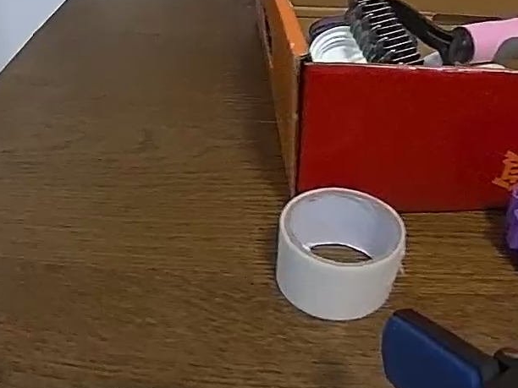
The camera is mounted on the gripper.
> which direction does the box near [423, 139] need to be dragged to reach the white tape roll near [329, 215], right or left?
left
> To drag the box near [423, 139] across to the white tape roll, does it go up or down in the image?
down
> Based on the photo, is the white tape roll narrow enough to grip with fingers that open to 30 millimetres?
No
